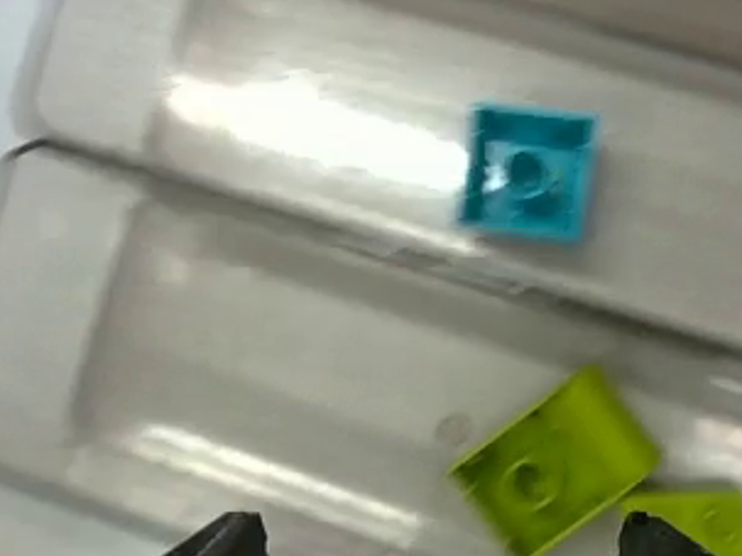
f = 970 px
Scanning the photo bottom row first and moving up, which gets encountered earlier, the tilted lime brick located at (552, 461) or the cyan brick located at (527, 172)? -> the tilted lime brick
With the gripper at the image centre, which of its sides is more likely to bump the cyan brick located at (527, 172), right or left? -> right
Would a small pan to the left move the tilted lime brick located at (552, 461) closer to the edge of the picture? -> yes
